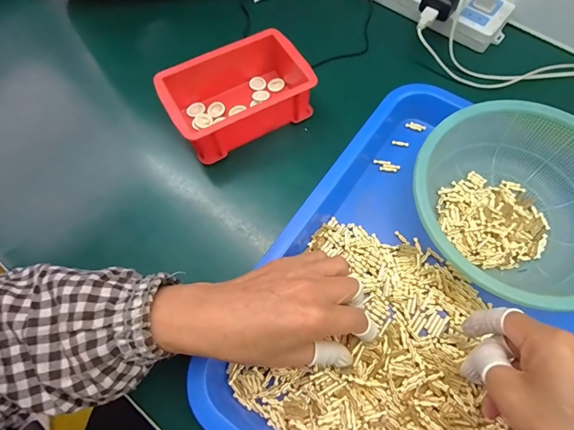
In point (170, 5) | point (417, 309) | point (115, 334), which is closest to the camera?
point (115, 334)

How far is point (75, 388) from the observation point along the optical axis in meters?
0.23

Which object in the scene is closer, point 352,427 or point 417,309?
point 352,427

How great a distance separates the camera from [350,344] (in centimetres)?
27.0

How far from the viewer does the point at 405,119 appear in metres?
0.37

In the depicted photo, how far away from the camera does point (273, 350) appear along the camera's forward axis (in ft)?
0.71

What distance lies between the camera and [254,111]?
0.33m

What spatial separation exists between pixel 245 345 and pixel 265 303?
29mm

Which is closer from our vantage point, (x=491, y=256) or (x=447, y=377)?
(x=447, y=377)

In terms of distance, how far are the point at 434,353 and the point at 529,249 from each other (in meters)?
0.14

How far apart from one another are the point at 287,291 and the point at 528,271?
0.759ft

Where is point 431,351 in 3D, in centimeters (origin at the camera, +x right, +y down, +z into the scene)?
(12.2, 11.6, 27.0)

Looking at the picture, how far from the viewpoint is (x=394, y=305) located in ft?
0.94

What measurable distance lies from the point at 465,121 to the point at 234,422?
326 mm

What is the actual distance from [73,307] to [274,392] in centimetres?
16.0

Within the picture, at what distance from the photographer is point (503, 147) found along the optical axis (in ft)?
1.09

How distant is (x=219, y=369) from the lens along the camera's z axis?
10.64 inches

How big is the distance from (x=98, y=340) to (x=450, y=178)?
1.110 ft

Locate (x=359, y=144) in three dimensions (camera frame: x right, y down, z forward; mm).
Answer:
(74, -71, 326)

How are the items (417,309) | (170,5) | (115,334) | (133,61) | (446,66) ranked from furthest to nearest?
1. (133,61)
2. (170,5)
3. (446,66)
4. (417,309)
5. (115,334)

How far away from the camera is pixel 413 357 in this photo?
26.5 centimetres

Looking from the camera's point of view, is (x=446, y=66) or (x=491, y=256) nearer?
(x=491, y=256)

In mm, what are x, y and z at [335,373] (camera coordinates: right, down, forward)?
(40, 129, 265)
